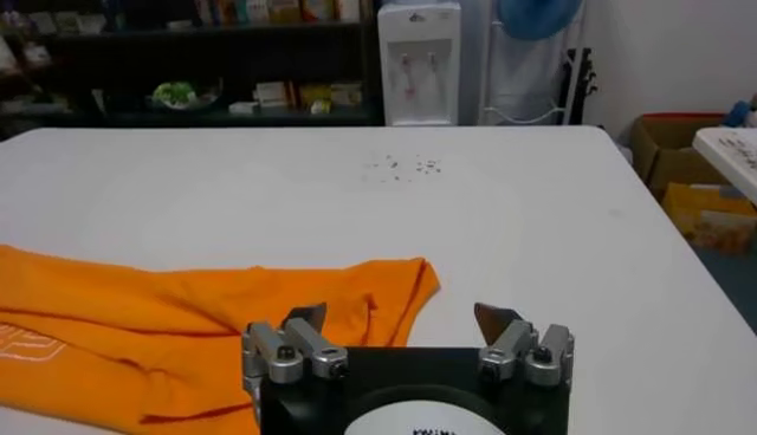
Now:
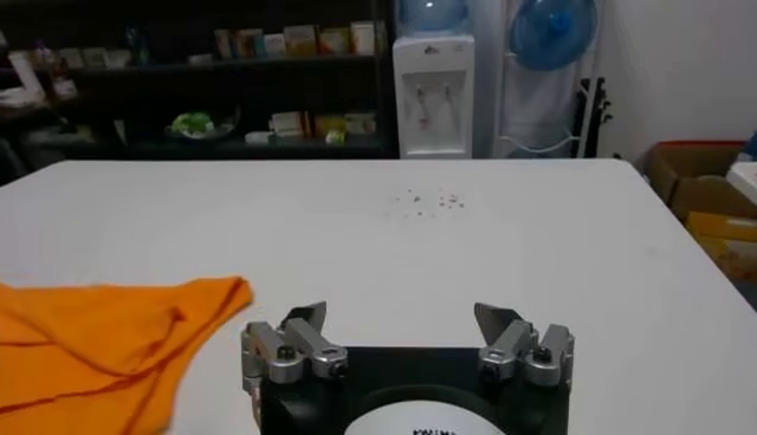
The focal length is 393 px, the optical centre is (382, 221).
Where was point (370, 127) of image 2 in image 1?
[356, 98]
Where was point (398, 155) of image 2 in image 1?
[383, 124]
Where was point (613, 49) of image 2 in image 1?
[600, 18]
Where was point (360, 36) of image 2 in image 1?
[344, 2]
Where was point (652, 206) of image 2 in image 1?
[622, 171]
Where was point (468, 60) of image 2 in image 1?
[454, 29]
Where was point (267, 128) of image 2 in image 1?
[252, 98]
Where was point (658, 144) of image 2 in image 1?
[641, 117]
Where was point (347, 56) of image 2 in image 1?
[331, 23]
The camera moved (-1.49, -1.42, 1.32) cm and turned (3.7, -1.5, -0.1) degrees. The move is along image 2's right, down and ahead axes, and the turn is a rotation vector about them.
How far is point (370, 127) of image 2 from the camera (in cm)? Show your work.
Match in image 1: (356, 98)
Lens distortion: small
Without the rotation = (356, 98) rotated by (-3.7, 1.5, 0.1) degrees = (367, 125)
Disparity in x = 367 - 370 = -3 px, too small to triangulate
Depth ≈ 183.4 cm
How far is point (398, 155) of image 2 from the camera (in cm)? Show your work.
Match in image 1: (383, 124)
Lens distortion: small
Without the rotation = (383, 124) rotated by (-3.7, 1.5, 0.1) degrees = (393, 151)
Disparity in x = 393 - 398 = -5 px, too small to triangulate
Depth ≈ 175.7 cm
